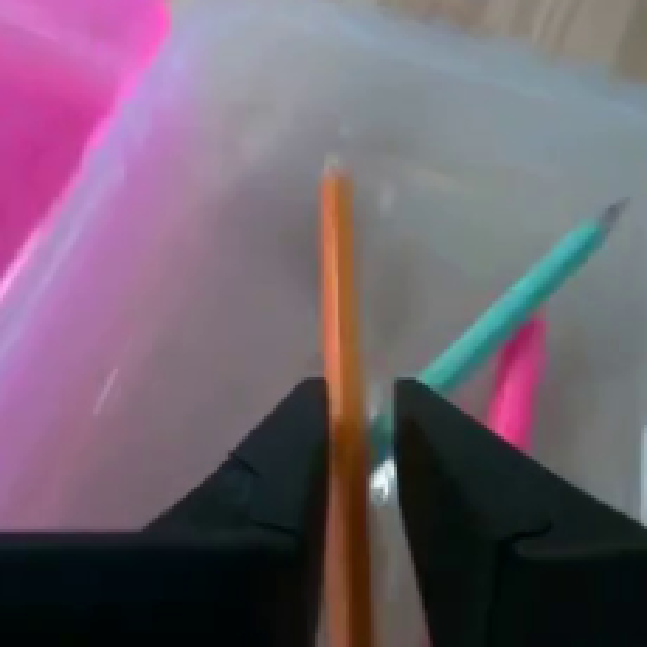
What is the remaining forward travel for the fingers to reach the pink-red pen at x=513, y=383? 0.5 inches
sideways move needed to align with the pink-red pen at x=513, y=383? 1.2 inches to the right
